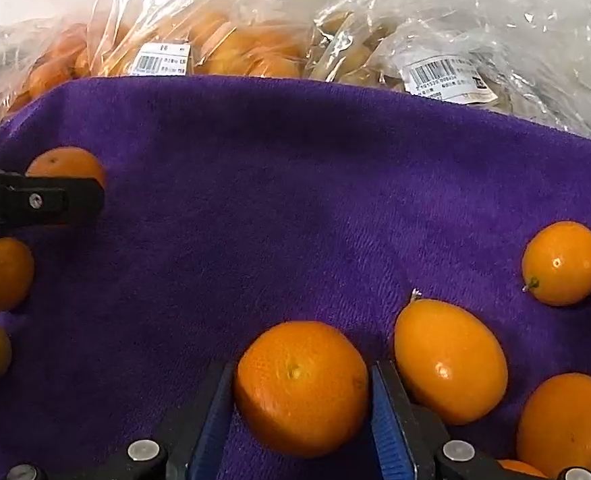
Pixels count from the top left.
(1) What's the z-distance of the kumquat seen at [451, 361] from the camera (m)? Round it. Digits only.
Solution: 0.11
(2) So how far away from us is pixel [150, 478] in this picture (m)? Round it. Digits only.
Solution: 0.07
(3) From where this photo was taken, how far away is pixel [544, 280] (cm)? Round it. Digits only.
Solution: 13
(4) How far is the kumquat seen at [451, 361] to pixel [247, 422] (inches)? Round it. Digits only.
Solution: 2
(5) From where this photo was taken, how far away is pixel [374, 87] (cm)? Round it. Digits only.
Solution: 19
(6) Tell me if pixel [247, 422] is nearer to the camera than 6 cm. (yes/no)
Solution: No.
